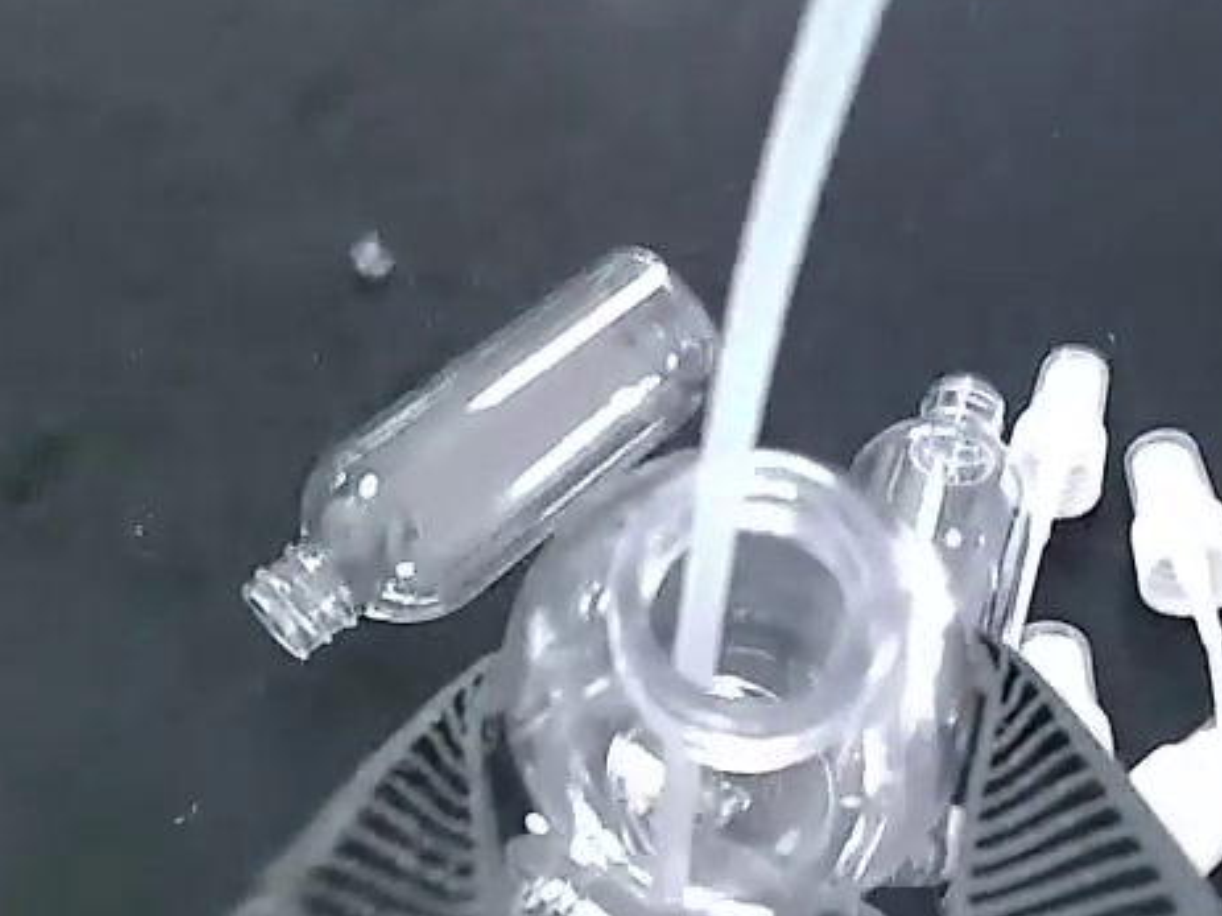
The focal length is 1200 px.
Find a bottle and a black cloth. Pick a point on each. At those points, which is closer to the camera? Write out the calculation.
Bottle: at (431, 502), depth: about 24.4 cm
Black cloth: at (236, 59), depth: about 31.2 cm
Comparison: 24.4 < 31.2
Answer: bottle
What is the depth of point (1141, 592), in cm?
26.6
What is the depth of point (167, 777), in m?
0.22
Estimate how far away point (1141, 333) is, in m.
0.31
